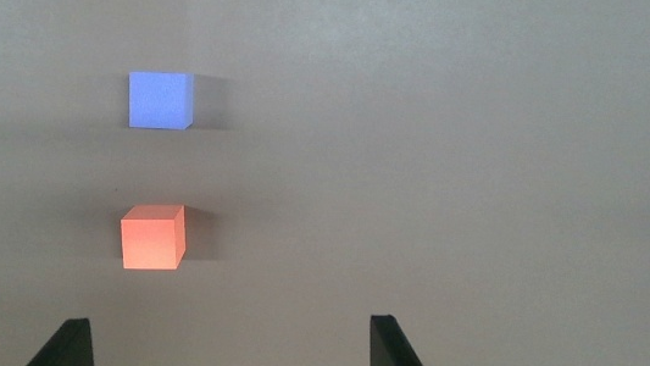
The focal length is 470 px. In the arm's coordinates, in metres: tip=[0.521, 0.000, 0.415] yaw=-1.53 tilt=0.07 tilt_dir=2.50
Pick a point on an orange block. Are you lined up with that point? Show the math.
Orange block: at (153, 227)
Spot straight below the gripper: (265, 144)
Error right in the image ≈ -0.128 m
Error up in the image ≈ -0.088 m
Image right, in the arm's axes = (cos(yaw), sin(yaw)) = (cos(-1.53), sin(-1.53)) = (0.041, -0.999)
Image up, in the arm's axes = (-sin(yaw), cos(yaw)) = (0.999, 0.041)
Move = error right × image right + error up × image up = -0.128 × (0.041, -0.999) + (-0.088) × (0.999, 0.041) = (-0.093, 0.124) m
New position = tip + move = (0.521, 0.000) + (-0.093, 0.124) = (0.428, 0.124) m
Distance to move = √((-0.093)² + 0.124²) = 0.155 m
Lined up (within 0.02 m)? 0.155 ≥ 0.02, so no
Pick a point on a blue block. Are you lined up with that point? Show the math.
Blue block: at (160, 95)
Spot straight below the gripper: (265, 144)
Error right in the image ≈ -0.111 m
Error up in the image ≈ 0.062 m
Image right, in the arm's axes = (cos(yaw), sin(yaw)) = (cos(-1.53), sin(-1.53)) = (0.041, -0.999)
Image up, in the arm's axes = (-sin(yaw), cos(yaw)) = (0.999, 0.041)
Move = error right × image right + error up × image up = -0.111 × (0.041, -0.999) + 0.062 × (0.999, 0.041) = (0.057, 0.113) m
New position = tip + move = (0.521, 0.000) + (0.057, 0.113) = (0.578, 0.113) m
Distance to move = √(0.057² + 0.113²) = 0.127 m
Lined up (within 0.02 m)? 0.127 ≥ 0.02, so no
